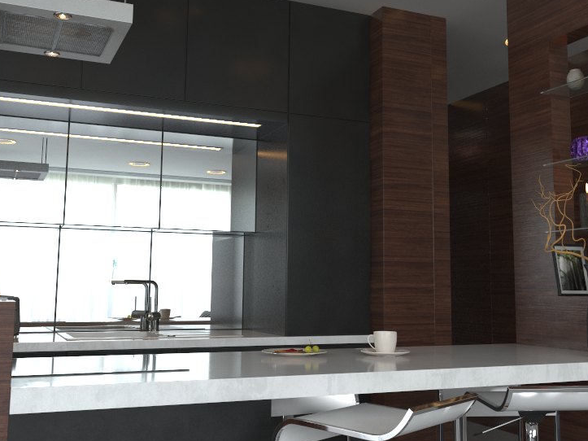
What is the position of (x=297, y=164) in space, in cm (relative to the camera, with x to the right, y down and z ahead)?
(2, -30, 379)

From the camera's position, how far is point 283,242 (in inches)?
148

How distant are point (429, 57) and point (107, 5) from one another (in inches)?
89.9

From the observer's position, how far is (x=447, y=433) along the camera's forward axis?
3841 mm

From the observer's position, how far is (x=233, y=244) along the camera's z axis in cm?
432

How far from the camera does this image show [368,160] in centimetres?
395

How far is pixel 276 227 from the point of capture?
12.7ft

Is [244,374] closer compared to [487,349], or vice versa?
[244,374]

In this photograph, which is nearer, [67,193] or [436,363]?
[436,363]

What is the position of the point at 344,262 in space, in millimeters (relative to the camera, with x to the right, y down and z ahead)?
(270, 222, 3843)

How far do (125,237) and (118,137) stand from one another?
0.57 meters

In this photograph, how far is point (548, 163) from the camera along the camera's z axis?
311cm

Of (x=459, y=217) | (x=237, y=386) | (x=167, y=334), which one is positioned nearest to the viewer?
(x=237, y=386)

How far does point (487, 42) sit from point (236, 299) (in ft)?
7.34

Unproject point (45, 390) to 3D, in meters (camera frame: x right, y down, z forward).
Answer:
(-0.60, 0.41, 1.77)

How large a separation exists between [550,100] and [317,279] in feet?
4.80

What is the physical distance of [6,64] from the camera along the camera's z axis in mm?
3263

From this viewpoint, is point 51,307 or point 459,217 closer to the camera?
point 51,307

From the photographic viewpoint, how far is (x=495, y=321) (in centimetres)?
531

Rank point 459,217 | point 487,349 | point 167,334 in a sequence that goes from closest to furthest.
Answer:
1. point 487,349
2. point 167,334
3. point 459,217

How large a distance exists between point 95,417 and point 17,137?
2.14 meters

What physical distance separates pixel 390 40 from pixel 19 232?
7.39 ft

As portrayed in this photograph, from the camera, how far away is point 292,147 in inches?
149
